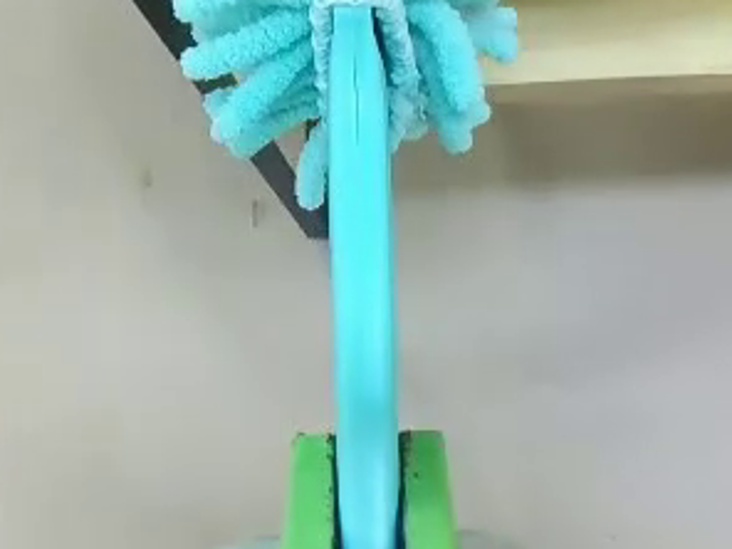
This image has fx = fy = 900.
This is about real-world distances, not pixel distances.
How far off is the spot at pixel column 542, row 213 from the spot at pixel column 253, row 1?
29.0 cm
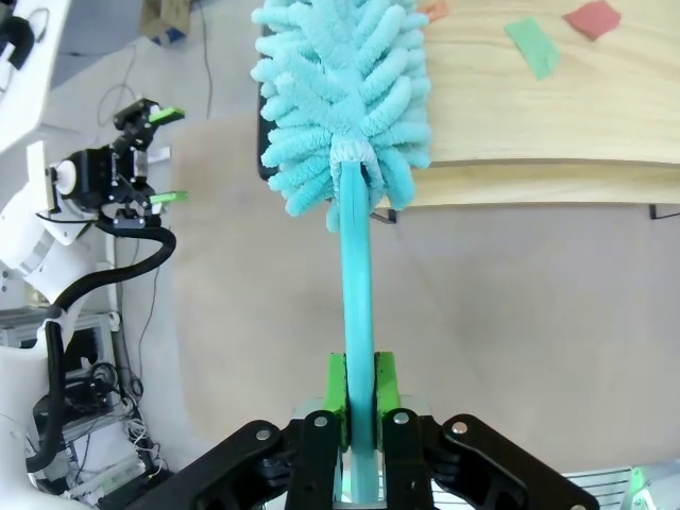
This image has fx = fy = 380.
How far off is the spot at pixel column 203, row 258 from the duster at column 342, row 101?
57.1 cm
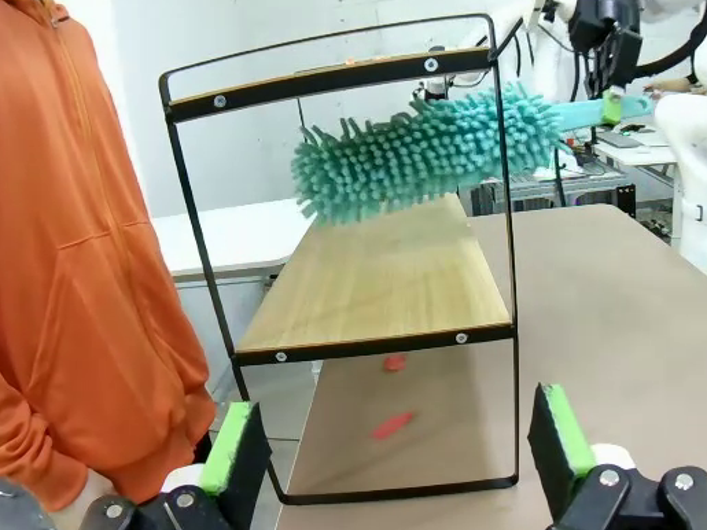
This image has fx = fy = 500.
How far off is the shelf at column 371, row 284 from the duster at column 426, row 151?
14.8 cm
